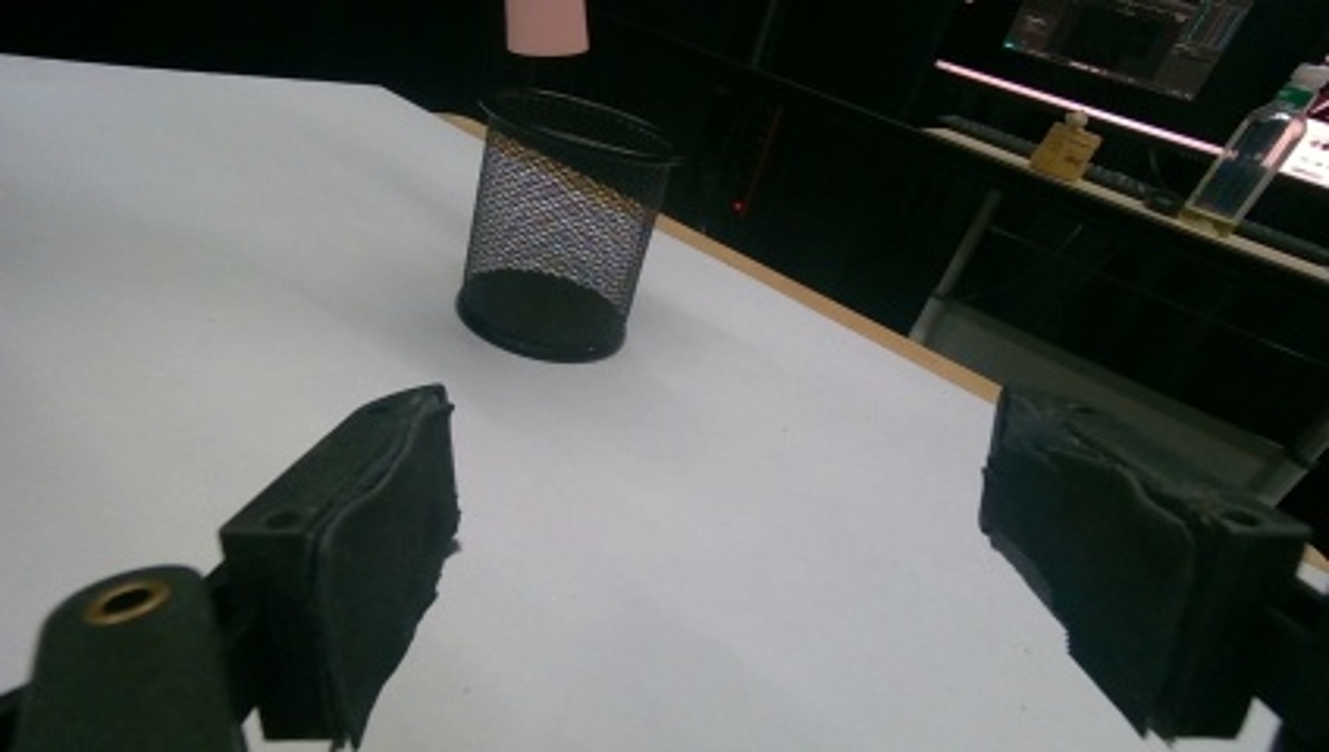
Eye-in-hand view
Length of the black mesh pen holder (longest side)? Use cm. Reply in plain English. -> My estimate is 12cm.
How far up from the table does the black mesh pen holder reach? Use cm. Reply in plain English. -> I'd say 10cm.
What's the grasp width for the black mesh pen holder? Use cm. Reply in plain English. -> Around 8cm across.
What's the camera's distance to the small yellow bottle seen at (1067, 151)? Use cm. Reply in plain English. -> The depth is 113cm.
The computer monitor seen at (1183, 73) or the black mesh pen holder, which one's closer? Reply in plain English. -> The black mesh pen holder.
